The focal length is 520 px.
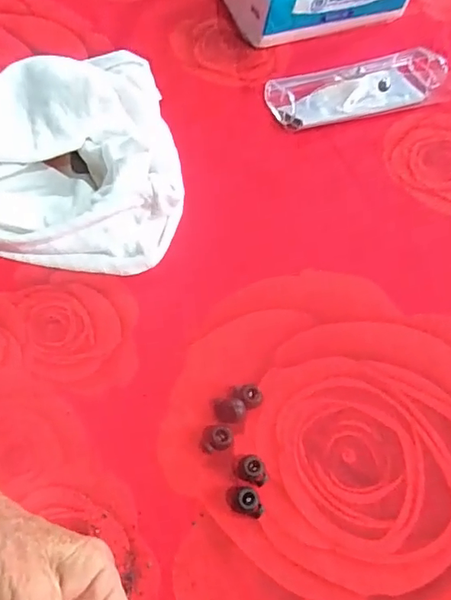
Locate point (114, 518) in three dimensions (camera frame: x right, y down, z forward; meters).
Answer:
(-0.065, 0.128, 0.286)

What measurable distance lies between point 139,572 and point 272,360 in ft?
0.52

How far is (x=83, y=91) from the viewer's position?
1.219 feet

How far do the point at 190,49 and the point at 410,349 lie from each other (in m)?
0.33

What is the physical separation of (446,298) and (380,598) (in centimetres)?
21.3

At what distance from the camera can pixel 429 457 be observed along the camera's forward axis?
0.34 metres

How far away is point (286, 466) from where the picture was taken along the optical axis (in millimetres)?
317

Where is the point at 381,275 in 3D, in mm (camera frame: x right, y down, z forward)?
(111, -15, 397)

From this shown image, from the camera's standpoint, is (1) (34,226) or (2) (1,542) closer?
(2) (1,542)

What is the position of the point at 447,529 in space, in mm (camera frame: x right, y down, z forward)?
(131, 138, 312)

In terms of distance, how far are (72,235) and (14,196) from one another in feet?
0.17

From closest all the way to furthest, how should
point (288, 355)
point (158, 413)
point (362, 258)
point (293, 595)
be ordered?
point (293, 595)
point (158, 413)
point (288, 355)
point (362, 258)

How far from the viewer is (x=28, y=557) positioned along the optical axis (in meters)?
0.21

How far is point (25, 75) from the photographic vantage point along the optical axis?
0.37 metres

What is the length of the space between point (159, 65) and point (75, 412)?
0.33 meters

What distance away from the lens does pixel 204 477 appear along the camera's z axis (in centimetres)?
30.5

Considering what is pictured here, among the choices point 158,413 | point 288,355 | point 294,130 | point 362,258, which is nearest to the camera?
point 158,413

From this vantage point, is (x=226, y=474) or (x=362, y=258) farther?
(x=362, y=258)

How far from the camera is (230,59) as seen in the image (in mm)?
493

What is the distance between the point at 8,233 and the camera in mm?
341

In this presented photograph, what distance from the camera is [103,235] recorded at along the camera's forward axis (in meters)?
0.36

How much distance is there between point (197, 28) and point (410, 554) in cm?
46.5

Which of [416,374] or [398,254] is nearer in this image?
[416,374]
